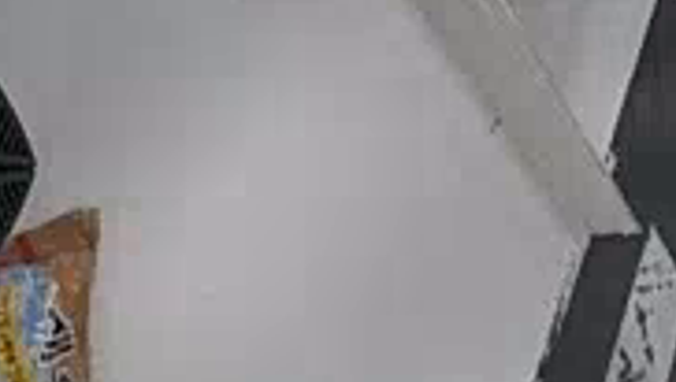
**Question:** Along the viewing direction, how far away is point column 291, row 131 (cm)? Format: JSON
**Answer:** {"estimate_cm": 39.5}

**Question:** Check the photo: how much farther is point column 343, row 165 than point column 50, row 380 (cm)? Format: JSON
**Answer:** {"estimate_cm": 15.8}

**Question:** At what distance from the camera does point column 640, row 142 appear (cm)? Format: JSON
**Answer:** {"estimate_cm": 260.0}

